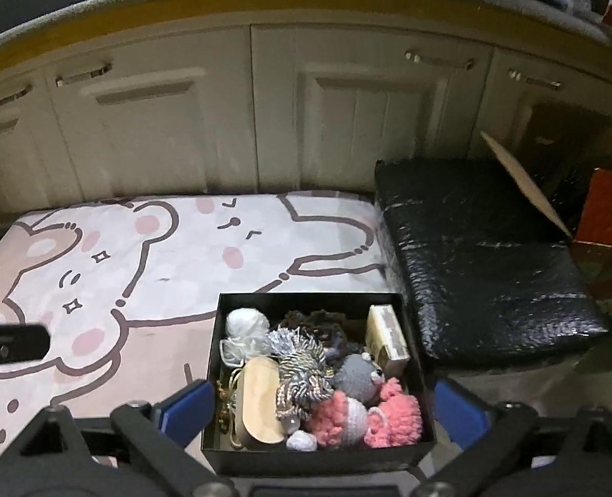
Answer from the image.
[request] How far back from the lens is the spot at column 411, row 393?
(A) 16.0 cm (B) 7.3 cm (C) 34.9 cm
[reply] (C)
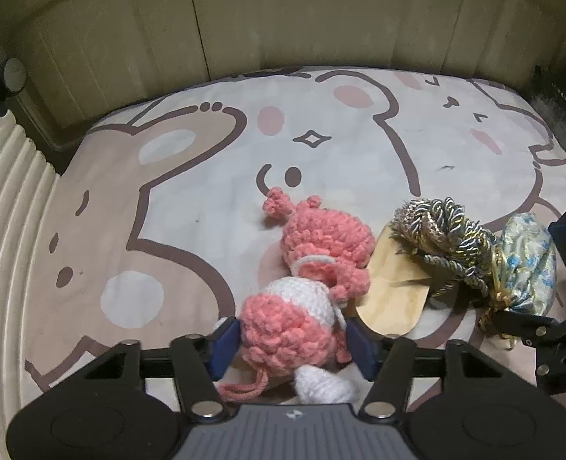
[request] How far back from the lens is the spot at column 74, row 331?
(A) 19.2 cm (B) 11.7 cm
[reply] (A)
